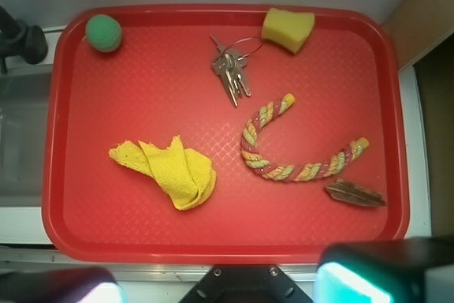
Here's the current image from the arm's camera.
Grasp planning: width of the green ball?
~4.2 cm
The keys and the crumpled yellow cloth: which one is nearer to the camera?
the crumpled yellow cloth
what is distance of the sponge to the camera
~28.7 cm
